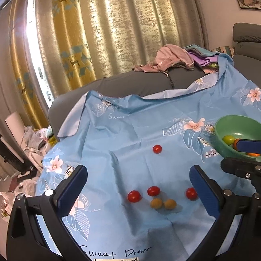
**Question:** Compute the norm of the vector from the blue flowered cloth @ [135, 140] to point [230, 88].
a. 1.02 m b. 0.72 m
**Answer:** b

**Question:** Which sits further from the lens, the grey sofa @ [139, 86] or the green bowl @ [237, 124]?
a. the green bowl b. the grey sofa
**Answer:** b

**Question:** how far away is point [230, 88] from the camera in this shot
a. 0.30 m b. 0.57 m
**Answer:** b

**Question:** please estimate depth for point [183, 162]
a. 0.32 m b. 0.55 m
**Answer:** a

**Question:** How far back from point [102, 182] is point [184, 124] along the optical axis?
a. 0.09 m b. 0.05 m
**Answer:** a

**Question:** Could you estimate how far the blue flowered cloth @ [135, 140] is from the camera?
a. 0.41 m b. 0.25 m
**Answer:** a

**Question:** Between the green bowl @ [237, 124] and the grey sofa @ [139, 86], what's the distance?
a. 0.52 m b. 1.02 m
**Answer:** a

